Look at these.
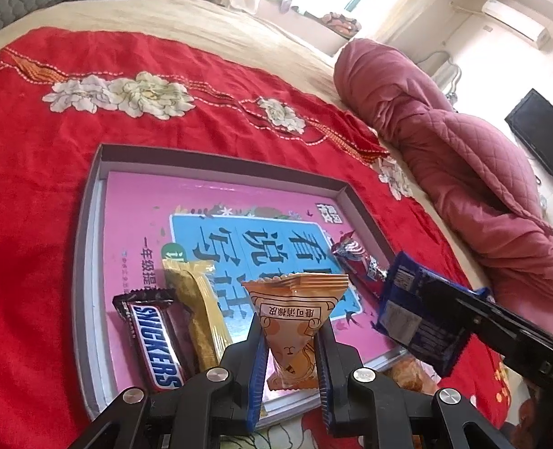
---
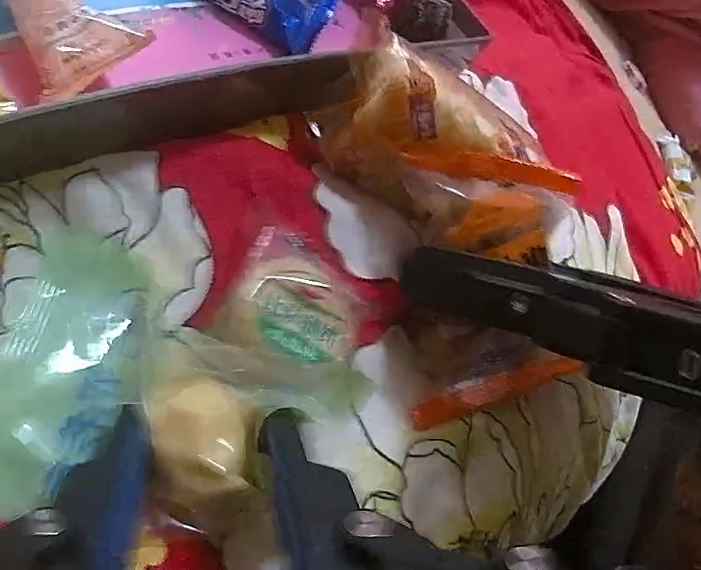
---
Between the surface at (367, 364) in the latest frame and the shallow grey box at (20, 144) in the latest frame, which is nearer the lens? The shallow grey box at (20, 144) in the latest frame
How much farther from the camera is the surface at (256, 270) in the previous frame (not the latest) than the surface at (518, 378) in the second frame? 0.061m
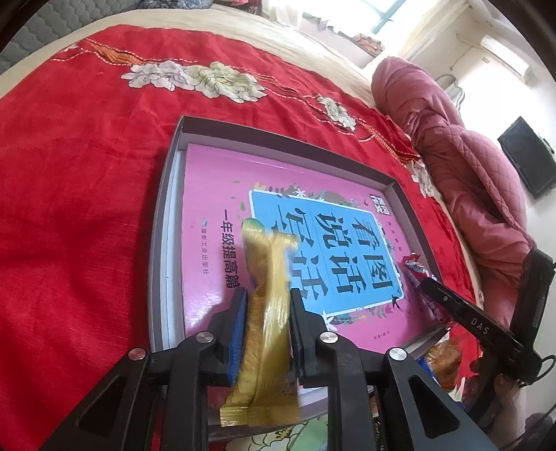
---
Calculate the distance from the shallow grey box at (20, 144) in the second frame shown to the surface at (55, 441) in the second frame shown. 0.071m
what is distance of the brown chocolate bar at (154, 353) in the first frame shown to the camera 0.128m
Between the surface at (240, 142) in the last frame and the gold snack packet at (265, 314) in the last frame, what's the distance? 0.167m
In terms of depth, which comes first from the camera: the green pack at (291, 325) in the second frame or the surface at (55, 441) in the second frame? The surface at (55, 441) in the second frame
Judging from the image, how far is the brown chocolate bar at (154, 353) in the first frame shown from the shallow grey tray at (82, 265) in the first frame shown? 0.070m
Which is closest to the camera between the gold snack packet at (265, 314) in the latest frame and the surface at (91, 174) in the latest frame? The gold snack packet at (265, 314) in the latest frame
